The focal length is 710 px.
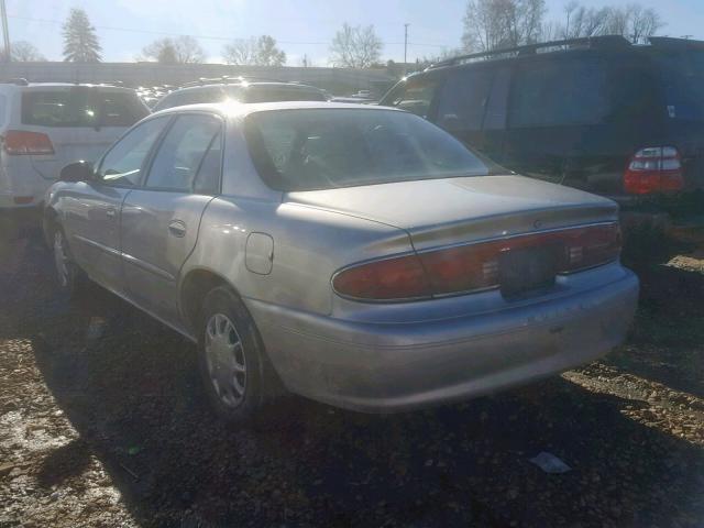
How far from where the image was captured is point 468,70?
22.8ft

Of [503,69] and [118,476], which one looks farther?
[503,69]

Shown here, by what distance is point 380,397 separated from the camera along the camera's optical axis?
2762 mm

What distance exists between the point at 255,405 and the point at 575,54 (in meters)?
4.11

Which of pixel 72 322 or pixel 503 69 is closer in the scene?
pixel 72 322

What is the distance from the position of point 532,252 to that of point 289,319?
3.52 feet

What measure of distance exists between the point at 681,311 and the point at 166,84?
4796 cm

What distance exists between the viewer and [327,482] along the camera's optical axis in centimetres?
301

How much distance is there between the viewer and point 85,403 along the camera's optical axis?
3.95 m

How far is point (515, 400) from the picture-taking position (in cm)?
365

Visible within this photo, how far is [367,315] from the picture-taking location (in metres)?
2.73

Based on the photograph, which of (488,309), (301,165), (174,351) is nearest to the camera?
(488,309)

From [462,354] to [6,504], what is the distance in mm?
2006

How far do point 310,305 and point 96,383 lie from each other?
1.99m

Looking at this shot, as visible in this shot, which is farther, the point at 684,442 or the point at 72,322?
the point at 72,322

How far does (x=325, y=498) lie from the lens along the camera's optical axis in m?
2.89

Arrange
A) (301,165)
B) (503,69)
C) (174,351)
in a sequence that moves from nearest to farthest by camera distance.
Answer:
(301,165), (174,351), (503,69)

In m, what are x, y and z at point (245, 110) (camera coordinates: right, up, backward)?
(-0.59, 0.85, -3.94)

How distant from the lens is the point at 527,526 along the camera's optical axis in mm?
2639

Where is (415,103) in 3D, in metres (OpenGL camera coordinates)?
(0.70, 1.77, -7.88)

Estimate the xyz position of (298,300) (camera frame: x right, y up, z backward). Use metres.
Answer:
(-0.22, -0.15, -2.92)

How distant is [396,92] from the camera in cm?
790

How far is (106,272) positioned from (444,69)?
4027mm
